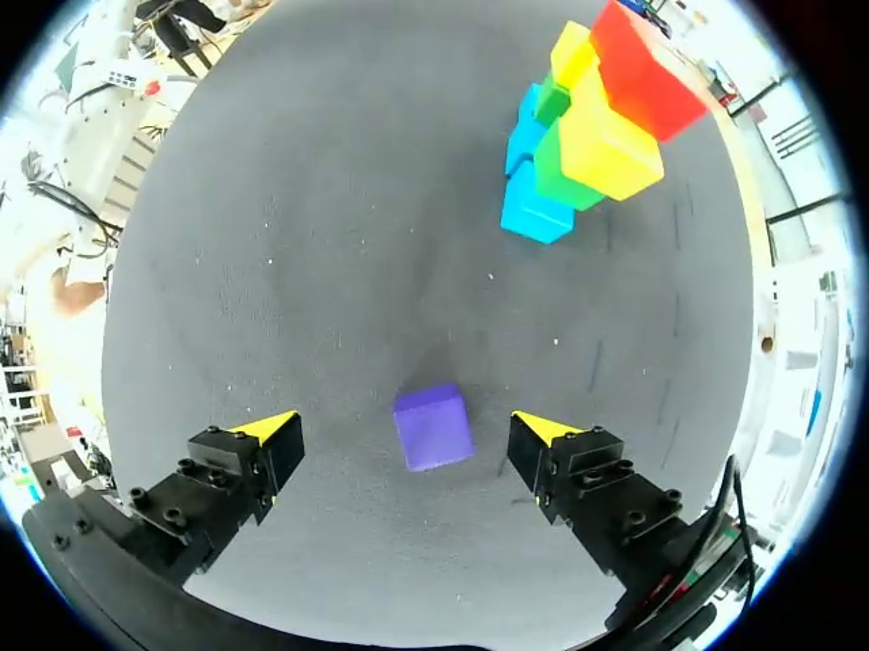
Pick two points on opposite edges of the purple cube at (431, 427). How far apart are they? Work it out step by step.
Actual span: about 3.0 cm
Endpoints: (398, 436), (468, 418)
Apparent span = sqrt((468 - 398)^2 + (436 - 418)^2) = 72 px
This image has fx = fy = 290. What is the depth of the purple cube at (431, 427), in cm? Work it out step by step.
Distance = focal length * actual span / apparent span = 290 * 3.0 / 72 = 12.1 cm
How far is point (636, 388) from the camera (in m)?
0.148
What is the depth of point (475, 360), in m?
0.146
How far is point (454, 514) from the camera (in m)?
0.143
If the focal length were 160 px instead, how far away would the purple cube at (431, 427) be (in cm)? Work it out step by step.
Distance = focal length * actual span / apparent span = 160 * 3.0 / 72 = 6.7 cm
